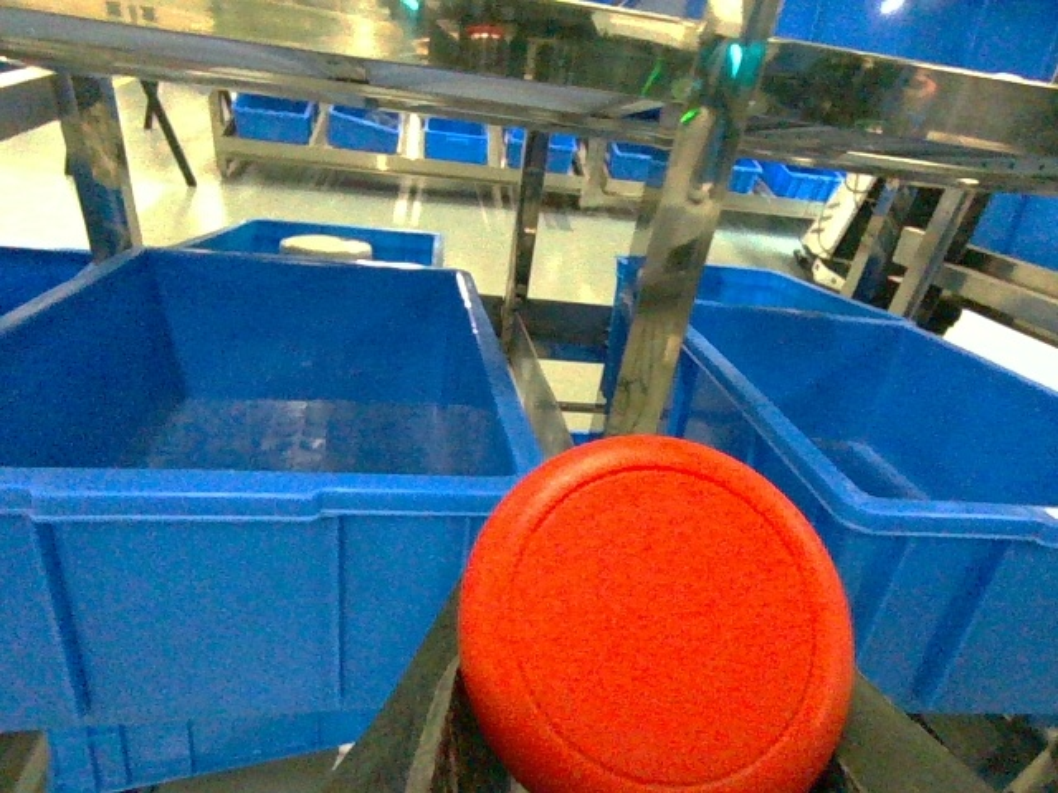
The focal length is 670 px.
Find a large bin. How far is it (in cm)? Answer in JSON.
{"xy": [255, 235], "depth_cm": 108.2}
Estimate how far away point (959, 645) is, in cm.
42.6
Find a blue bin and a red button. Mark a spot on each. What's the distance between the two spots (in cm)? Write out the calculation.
Blue bin: pixel (913, 450), depth ≈ 81.3 cm
Red button: pixel (655, 631), depth ≈ 6.3 cm
Difference across the image ≈ 44.4 cm
Depth difference = 81.3 - 6.3 = 75.0 cm
Distance = √(difference across the image² + depth difference²) = √(44.4² + 75.0²) = 87.2 cm
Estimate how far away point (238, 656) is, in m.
0.359
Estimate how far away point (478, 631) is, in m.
0.064
